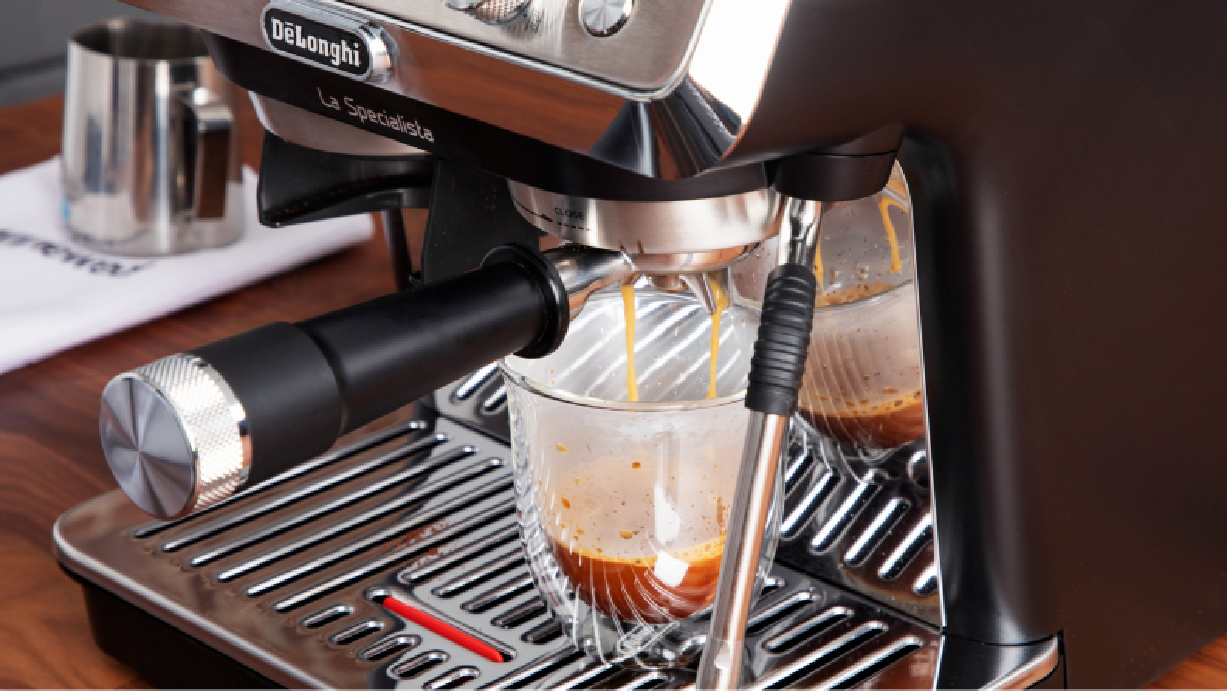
3D dist the clear glass espresso cup located at x=632, y=474 to the stainless steel milk pitcher located at x=149, y=140 - 30.7 cm
camera depth of the stainless steel milk pitcher - 70.0 cm
spatial distance the point at x=888, y=319 to the point at x=1083, y=282 - 10.0 cm
camera depth of the point at x=781, y=189 - 40.9 cm
farther one between the point at x=1083, y=282 and the point at x=888, y=319 - the point at x=888, y=319
the clear glass espresso cup located at x=632, y=474 distance from viewpoint - 46.4 cm
distance camera to the point at x=978, y=398 - 44.0 cm
Euclidean distance the point at x=978, y=398 to the point at x=781, y=189 - 7.0 cm
